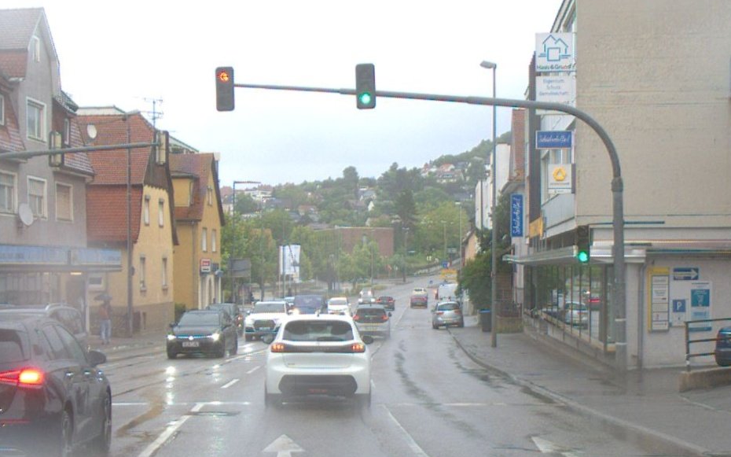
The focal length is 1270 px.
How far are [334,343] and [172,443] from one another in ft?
17.1

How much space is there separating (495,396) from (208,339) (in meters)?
18.5

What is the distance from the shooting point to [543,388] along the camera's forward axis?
24.6 m

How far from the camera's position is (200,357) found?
39.9 m

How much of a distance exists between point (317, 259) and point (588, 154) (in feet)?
63.1

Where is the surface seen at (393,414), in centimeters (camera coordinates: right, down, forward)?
(39, 252, 1794)

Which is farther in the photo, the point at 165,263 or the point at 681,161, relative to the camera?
the point at 165,263

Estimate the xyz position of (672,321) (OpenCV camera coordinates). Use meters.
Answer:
(7.13, 2.06, 29.60)

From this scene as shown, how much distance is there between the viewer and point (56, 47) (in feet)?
164

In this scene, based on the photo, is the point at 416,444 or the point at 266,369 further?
the point at 266,369

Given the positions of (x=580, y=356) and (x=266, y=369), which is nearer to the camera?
(x=266, y=369)

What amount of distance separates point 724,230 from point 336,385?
2075 centimetres

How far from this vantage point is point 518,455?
1326 centimetres

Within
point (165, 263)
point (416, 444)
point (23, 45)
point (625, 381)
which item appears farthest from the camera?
point (165, 263)

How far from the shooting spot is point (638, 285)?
1144 inches

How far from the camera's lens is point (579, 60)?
121ft

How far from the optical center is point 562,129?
3681 cm

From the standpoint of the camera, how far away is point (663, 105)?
36585 mm

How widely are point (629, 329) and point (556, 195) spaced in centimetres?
1636

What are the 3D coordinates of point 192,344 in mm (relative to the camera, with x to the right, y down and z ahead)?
(-5435, 3475, 39637)

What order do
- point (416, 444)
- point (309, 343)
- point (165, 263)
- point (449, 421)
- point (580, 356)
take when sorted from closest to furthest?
point (416, 444)
point (449, 421)
point (309, 343)
point (580, 356)
point (165, 263)

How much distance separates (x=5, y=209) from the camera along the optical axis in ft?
149

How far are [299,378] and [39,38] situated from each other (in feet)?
110
